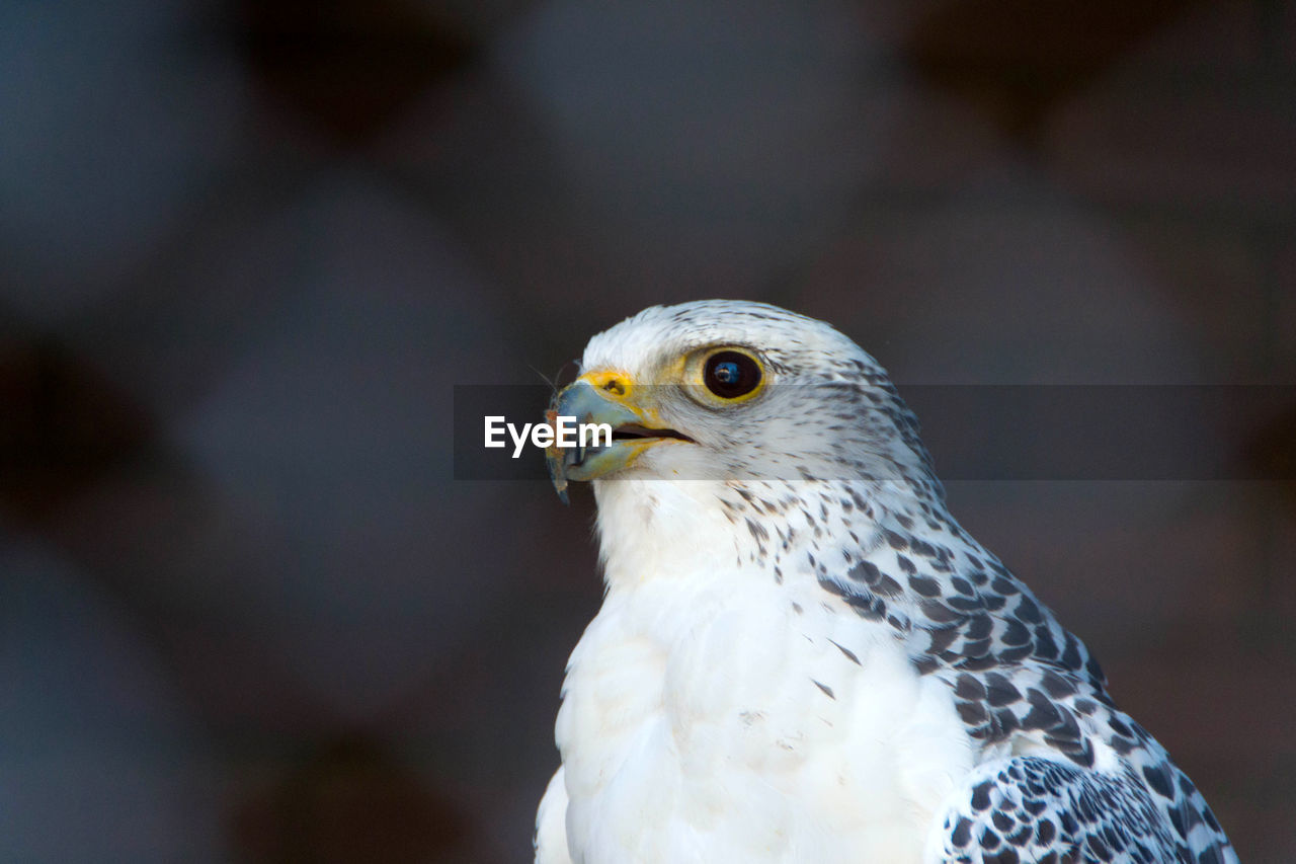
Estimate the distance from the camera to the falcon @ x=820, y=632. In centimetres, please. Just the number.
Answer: 29.9
